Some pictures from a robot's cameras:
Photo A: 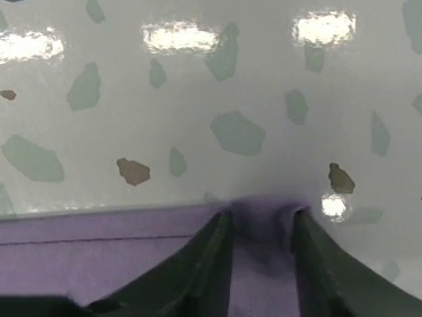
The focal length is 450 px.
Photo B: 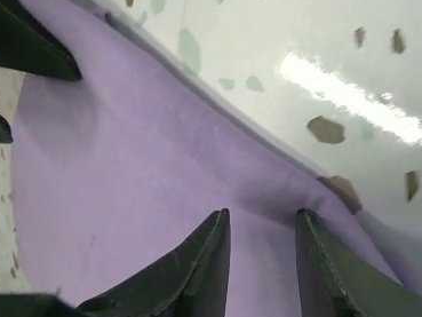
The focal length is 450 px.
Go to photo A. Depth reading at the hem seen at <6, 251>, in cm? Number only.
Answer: 16.1
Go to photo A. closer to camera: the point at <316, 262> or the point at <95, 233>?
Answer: point at <316, 262>
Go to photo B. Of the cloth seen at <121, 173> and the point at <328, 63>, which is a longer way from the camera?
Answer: cloth seen at <121, 173>
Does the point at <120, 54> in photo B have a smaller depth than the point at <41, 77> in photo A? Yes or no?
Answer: no
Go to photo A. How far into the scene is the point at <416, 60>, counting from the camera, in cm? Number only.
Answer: 13.3
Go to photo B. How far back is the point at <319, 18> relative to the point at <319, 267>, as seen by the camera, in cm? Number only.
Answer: 3.7
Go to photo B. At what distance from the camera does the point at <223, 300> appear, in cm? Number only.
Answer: 12.9
